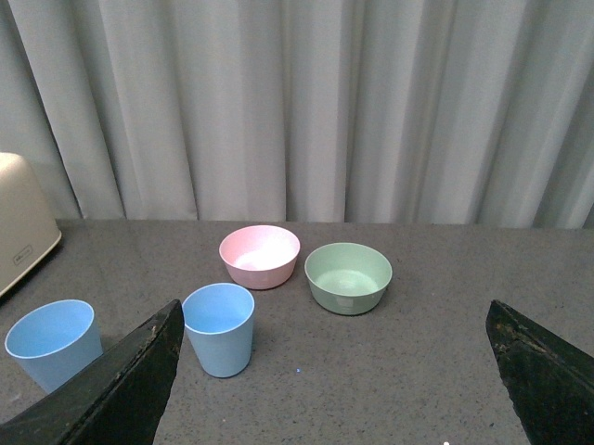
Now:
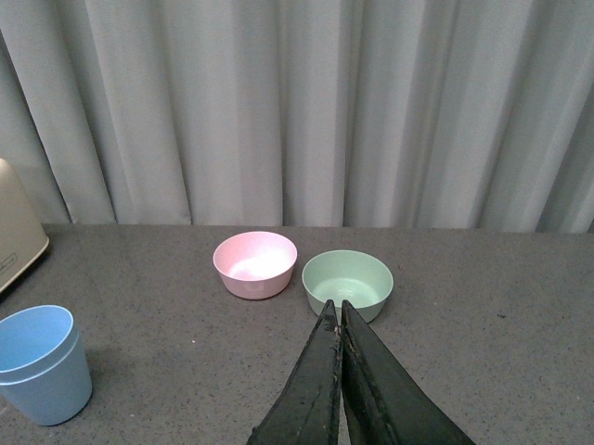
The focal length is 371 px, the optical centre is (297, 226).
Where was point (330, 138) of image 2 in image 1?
[332, 136]
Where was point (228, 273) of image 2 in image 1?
[234, 264]
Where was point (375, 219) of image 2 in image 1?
[376, 214]
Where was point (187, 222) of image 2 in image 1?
[193, 218]
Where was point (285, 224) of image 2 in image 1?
[288, 220]
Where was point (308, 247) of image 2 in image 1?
[311, 241]
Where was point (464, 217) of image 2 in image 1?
[462, 213]
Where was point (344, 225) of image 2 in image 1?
[346, 221]
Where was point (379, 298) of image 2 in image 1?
[378, 287]
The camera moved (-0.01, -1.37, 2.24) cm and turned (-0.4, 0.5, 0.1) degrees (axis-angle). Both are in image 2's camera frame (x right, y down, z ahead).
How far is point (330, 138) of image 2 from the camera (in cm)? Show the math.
Same point in image 1: (332, 136)
Lens distortion: small
Without the rotation = (332, 136) rotated by (0.4, -0.5, -0.1) degrees = (329, 133)
Parallax in y = 133 - 138 = -5 px, too small to triangulate
Depth ≈ 60.9 cm
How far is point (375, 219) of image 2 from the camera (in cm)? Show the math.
Same point in image 1: (376, 214)
Lens distortion: small
Without the rotation = (376, 214) rotated by (0.4, -0.5, -0.1) degrees = (373, 211)
Parallax in y = 211 - 219 = -8 px, too small to triangulate
Depth ≈ 71.6 cm
